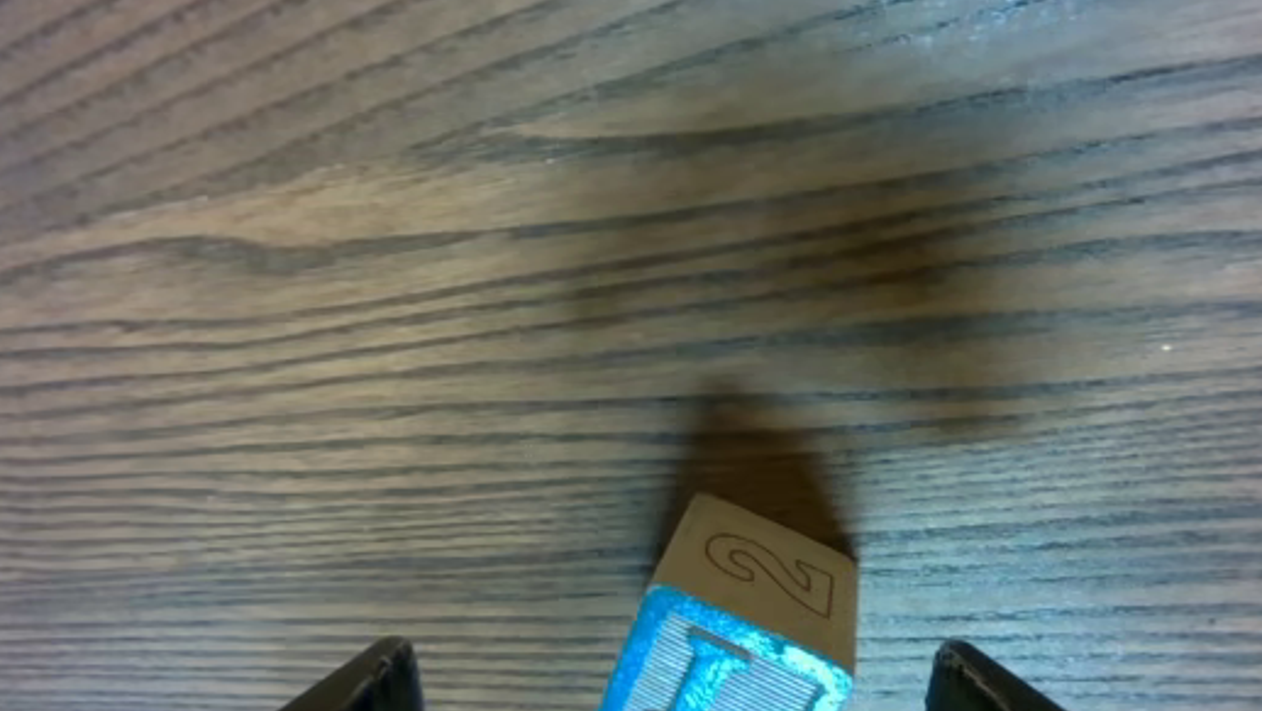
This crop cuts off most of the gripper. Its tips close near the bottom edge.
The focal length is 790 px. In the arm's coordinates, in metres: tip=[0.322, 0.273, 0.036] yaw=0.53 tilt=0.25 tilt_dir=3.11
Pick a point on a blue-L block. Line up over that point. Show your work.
Blue-L block: pixel (721, 702)
Going straight down, the gripper lands at: (688, 624)
Gap right in the image ≈ 0.005 m
Gap up in the image ≈ -0.011 m
Image right, in the arm's axes = (cos(yaw), sin(yaw)) = (cos(0.53), sin(0.53)) = (0.863, 0.506)
Image up, in the arm's axes = (-sin(yaw), cos(yaw)) = (-0.506, 0.863)
Move = gap right · image right + gap up · image up = 0.005 · (0.863, 0.506) + (-0.011) · (-0.506, 0.863) = (0.010, -0.007) m
Target = tip + move = (0.322, 0.273) + (0.010, -0.007) = (0.332, 0.266) m
Length of the move = √(0.010² + (-0.007)²) = 0.012 m
Already lined up (within 0.02 m)? 0.012 < 0.02, so yes
